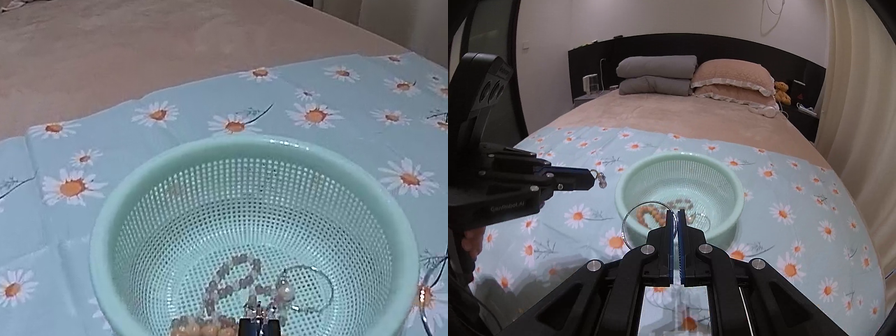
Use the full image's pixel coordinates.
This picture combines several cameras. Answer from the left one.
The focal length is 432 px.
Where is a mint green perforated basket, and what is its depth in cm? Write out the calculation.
Location: (117, 254)
Edge pixels: (91, 265), (419, 273)
Size in pixels = √((419 − 91)² + (273 − 265)²) = 328 px
Actual size ≈ 19.8 cm
Distance from the camera = focal length × actual size / size in pixels = 432 × 19.8 / 328 = 26.1 cm
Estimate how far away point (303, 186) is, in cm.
34.8
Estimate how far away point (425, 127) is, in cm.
51.7
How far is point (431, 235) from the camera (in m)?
0.38
